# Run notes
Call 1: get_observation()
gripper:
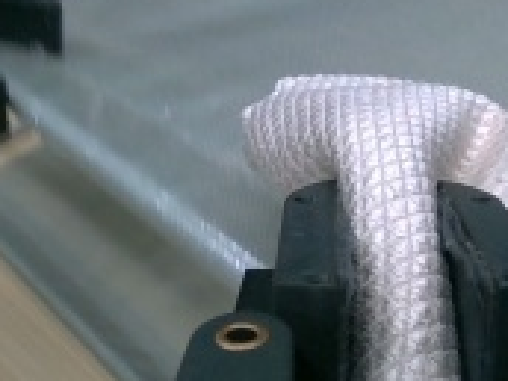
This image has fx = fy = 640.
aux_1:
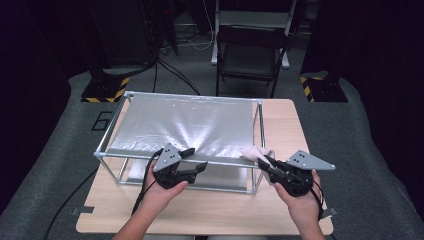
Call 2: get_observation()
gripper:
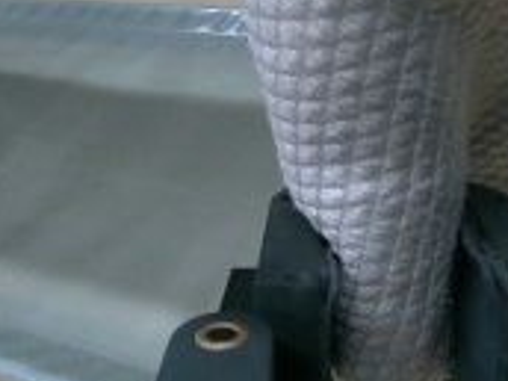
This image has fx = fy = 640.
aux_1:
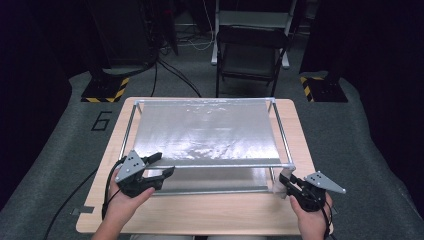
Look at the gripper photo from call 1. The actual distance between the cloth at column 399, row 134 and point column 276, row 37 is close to 13.7 cm.
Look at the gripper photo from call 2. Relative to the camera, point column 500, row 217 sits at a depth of 8.6 cm.
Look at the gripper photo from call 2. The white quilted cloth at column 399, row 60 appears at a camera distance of 7.0 cm.
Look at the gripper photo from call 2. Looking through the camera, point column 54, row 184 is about 33.8 cm away.
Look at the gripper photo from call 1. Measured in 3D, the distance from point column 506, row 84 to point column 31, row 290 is 32.8 cm.
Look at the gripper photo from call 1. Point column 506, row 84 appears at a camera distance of 18.8 cm.
